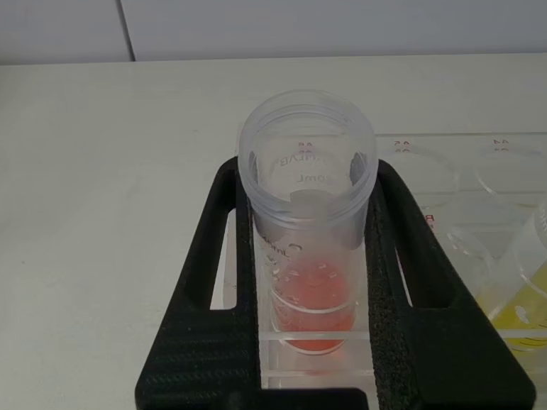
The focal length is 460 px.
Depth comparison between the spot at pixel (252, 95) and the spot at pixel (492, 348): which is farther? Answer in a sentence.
My answer is the spot at pixel (252, 95).

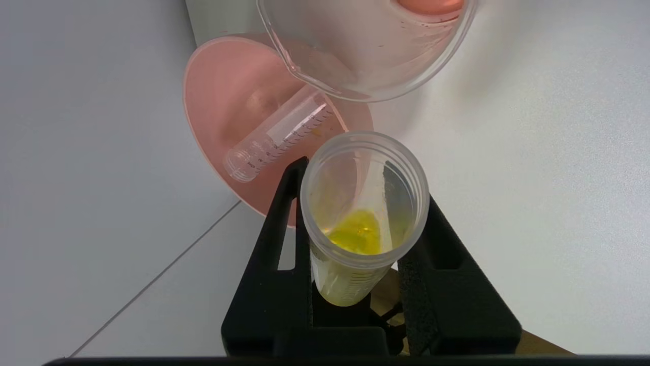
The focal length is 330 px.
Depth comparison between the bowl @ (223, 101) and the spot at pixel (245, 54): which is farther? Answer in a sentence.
My answer is the bowl @ (223, 101).

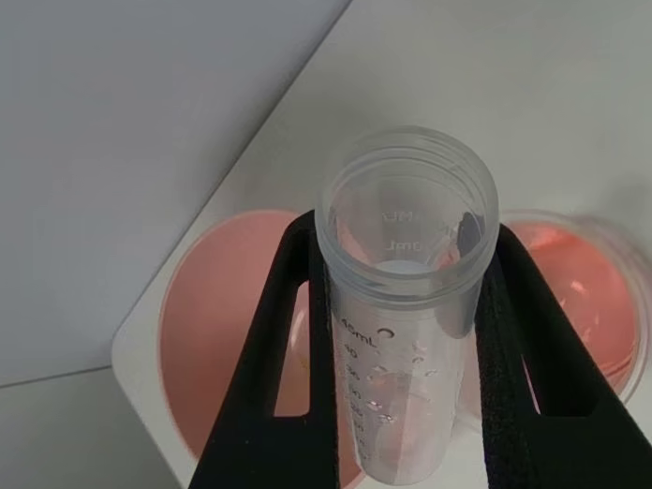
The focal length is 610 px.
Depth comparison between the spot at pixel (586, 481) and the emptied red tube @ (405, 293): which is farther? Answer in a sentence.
My answer is the emptied red tube @ (405, 293).

